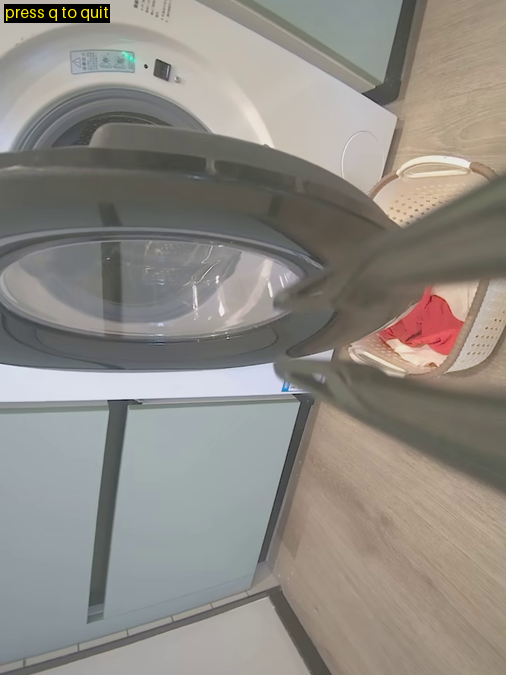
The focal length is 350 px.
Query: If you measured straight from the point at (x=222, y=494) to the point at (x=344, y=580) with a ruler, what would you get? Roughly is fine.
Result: It comes to 14 inches.
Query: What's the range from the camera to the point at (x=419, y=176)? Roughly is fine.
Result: It's about 20 inches away.
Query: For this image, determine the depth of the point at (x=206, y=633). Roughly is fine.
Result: Approximately 33 inches.
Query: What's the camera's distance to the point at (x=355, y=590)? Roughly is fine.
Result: Its depth is about 30 inches.
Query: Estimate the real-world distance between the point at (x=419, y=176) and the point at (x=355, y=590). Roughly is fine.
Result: About 33 inches.
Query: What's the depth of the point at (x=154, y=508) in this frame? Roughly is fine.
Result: I'd say 28 inches.
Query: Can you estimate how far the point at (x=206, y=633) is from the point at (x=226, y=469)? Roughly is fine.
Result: They're about 18 inches apart.
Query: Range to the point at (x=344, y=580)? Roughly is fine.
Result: Close to 32 inches.
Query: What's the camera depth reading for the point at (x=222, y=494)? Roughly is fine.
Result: Looks like 31 inches.
